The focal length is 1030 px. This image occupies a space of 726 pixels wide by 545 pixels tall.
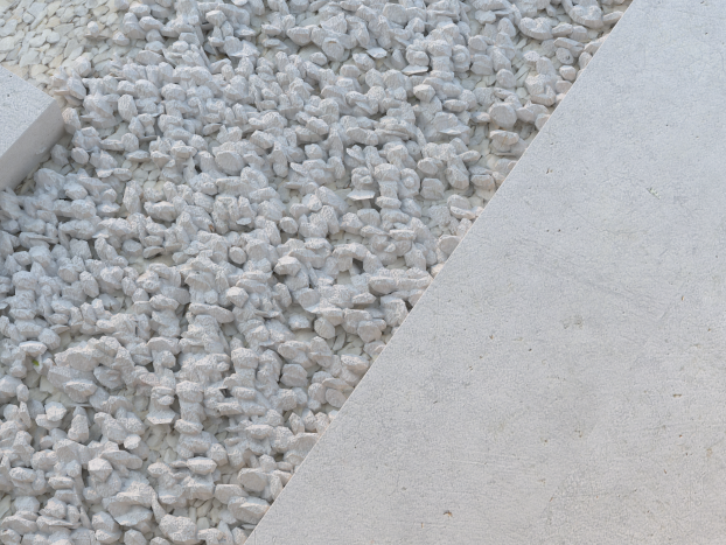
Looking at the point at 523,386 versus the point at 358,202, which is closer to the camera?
the point at 523,386

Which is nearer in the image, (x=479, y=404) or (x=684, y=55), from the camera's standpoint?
(x=479, y=404)

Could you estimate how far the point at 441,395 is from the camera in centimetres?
190

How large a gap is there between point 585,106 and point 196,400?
3.32 feet

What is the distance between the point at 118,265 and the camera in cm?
202

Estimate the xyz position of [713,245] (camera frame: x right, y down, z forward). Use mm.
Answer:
(686, -51, 2064)

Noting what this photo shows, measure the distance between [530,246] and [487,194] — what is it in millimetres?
172

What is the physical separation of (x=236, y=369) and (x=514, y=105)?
32.2 inches

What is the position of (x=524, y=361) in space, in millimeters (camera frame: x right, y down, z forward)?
(301, 167, 1937)

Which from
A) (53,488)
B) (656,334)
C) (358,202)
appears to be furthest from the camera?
(358,202)

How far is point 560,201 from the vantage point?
2.09 m

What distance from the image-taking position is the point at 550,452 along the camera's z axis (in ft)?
6.11

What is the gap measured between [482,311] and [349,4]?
0.78 meters

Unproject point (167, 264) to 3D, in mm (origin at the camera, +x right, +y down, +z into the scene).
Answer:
(-391, -16, 2049)

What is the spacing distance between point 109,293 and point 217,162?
1.15ft

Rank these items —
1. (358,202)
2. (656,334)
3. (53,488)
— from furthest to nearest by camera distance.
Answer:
(358,202)
(656,334)
(53,488)

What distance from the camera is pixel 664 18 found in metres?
2.30

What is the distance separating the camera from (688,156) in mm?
2151

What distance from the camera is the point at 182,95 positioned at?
2.18 meters

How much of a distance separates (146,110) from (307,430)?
770 millimetres

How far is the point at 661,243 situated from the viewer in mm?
2061

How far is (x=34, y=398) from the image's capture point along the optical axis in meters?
1.91

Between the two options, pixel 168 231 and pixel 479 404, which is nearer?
pixel 479 404
